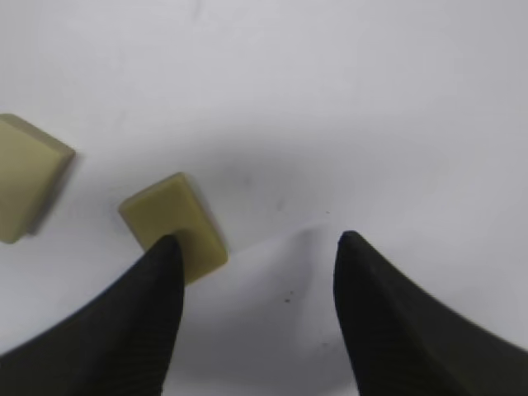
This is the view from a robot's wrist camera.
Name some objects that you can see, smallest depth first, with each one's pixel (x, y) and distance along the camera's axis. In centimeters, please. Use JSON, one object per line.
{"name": "yellow rectangular block", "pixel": [31, 160], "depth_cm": 11.5}
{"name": "yellow rectangular block", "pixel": [171, 206], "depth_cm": 12.0}

